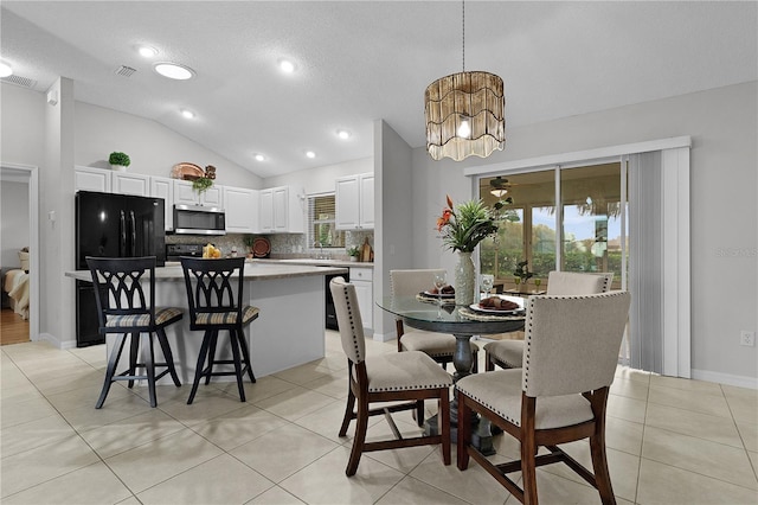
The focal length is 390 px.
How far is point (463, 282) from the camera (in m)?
2.35
